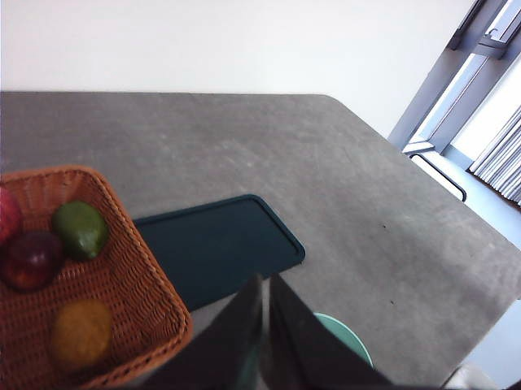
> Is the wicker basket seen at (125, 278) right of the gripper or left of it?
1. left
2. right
1
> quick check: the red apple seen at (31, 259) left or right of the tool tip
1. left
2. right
1
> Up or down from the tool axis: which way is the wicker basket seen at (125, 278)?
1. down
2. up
1
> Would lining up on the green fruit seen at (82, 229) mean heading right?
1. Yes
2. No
2
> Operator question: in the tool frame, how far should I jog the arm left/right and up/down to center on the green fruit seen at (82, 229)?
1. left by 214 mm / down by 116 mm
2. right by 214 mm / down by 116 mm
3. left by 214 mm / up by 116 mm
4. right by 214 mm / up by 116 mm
1
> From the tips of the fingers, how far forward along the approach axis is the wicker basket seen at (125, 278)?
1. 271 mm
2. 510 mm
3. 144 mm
1
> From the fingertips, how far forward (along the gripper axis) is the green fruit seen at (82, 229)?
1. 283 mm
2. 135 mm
1
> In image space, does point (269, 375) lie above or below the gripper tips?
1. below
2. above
1
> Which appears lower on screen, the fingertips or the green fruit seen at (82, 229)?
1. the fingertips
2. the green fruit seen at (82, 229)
1
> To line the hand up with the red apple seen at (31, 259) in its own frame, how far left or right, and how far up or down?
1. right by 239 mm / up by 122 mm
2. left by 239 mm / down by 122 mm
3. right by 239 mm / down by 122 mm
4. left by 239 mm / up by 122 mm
2
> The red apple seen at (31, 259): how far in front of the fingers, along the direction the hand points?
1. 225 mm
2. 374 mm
1
